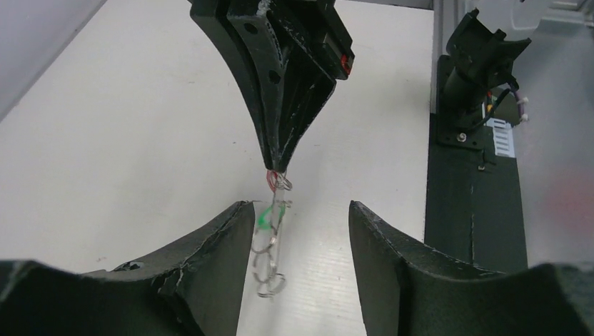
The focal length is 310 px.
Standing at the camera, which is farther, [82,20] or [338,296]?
[82,20]

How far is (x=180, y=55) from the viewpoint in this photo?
22.76 inches

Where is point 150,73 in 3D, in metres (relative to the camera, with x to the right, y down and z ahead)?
(-0.262, -0.168, 0.557)

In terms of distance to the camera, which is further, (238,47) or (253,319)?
(253,319)

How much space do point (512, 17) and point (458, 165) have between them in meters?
0.20

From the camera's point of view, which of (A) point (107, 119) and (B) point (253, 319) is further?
(A) point (107, 119)

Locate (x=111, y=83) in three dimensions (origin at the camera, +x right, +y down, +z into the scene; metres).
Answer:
(-0.327, -0.150, 0.550)

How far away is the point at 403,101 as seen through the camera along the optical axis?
19.98 inches

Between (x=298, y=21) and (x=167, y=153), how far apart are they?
36.2cm

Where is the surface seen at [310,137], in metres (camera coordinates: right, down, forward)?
(0.022, -0.048, 0.485)

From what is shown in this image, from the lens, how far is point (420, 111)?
49.7 cm

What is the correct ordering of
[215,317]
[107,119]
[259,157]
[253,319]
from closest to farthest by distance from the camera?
[215,317]
[253,319]
[259,157]
[107,119]

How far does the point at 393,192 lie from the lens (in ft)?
1.43

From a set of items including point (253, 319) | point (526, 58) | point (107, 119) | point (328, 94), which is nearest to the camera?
point (328, 94)

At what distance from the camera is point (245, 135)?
48.6 centimetres

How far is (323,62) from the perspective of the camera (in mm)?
203

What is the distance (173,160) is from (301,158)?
0.632ft

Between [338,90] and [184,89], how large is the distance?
264 mm

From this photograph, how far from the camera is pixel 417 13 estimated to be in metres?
0.60

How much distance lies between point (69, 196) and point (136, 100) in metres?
0.18

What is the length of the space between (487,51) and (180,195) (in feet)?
1.47

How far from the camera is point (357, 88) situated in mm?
523

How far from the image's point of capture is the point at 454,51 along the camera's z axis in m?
0.42
